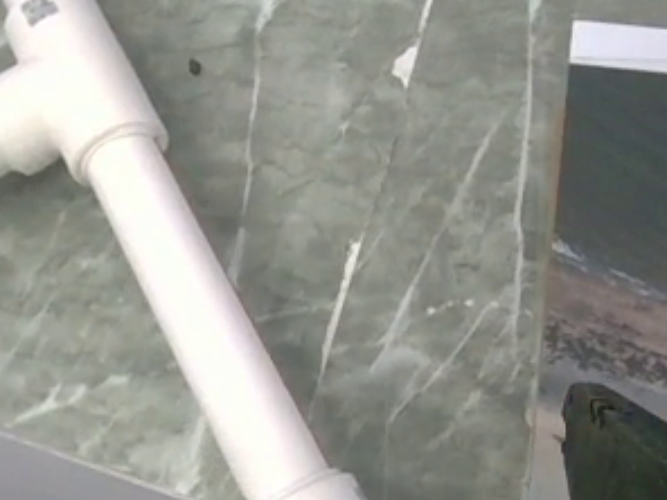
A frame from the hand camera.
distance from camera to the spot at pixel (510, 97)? About 35.9 cm.
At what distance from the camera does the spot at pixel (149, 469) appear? About 32.7 cm.
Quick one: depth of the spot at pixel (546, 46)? About 36.4 cm.
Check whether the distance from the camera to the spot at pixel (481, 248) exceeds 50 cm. Nope.
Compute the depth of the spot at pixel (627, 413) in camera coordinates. About 13.0 cm.
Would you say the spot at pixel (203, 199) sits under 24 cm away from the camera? Nope.
